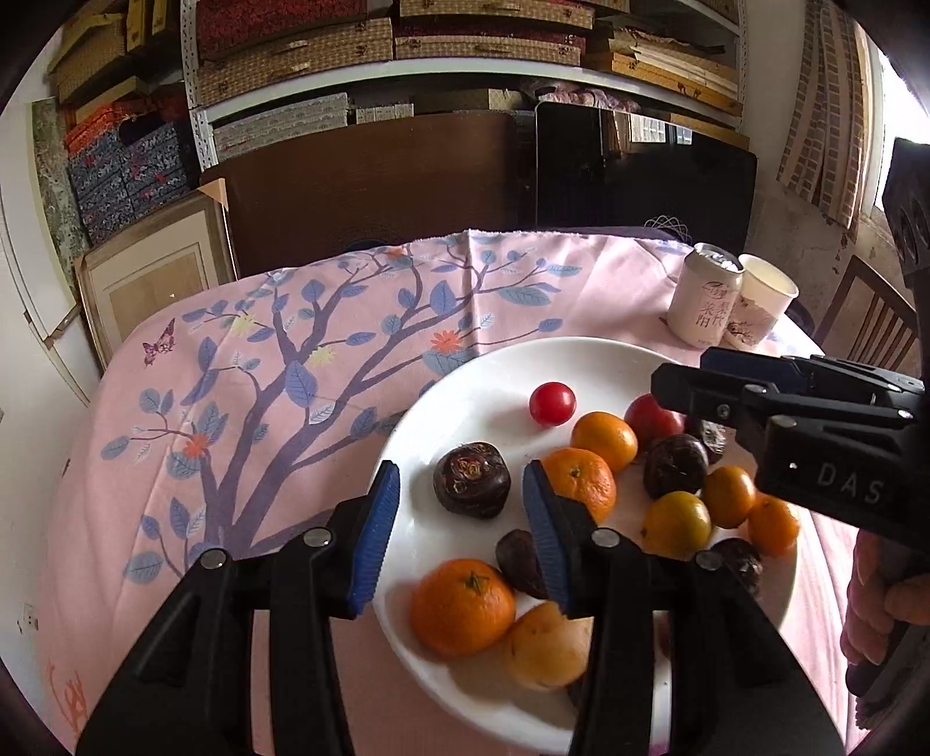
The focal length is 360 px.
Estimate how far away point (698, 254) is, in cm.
25.3
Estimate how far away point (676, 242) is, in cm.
45.4
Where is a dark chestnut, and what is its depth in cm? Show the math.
Location: (469, 478)
Endpoints: (434, 469), (509, 487)
Apparent span = √((509 − 434)² + (487 − 469)²) = 77 px
Physical span ≈ 4.1 cm
Depth = focal length × physical span ÷ apparent span = 360 × 4.1 ÷ 77 = 19.2 cm
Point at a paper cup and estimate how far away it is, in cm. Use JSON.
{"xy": [750, 321], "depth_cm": 26.1}
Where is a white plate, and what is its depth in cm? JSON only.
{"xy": [482, 400], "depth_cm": 22.5}
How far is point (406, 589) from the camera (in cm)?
14.3
